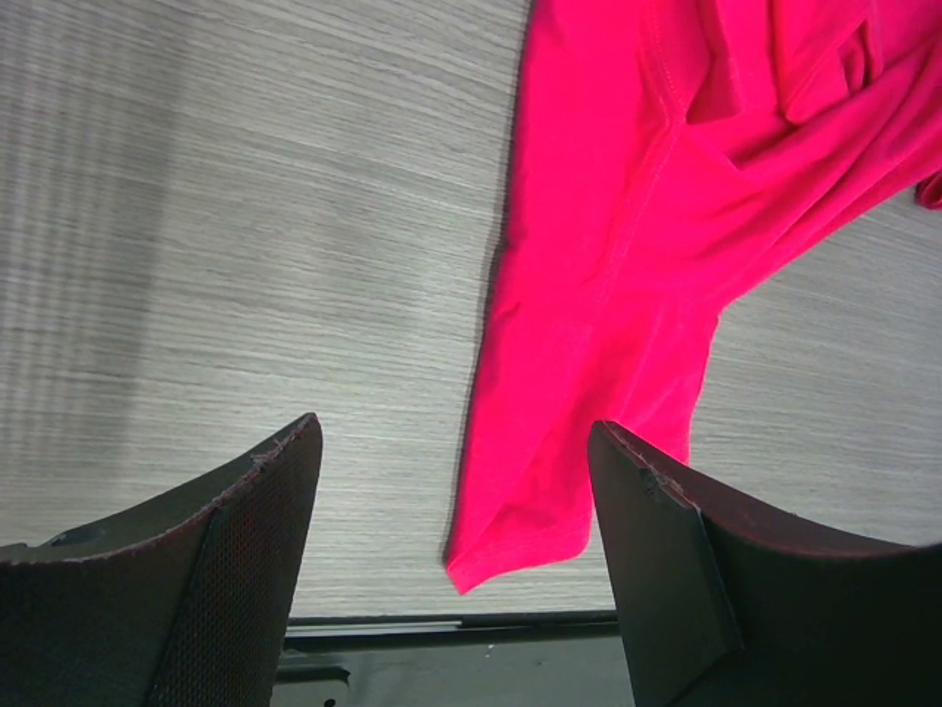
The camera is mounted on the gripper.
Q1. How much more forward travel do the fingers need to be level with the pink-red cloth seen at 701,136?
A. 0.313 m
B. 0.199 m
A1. B

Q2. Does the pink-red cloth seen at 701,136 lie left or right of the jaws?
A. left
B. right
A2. B

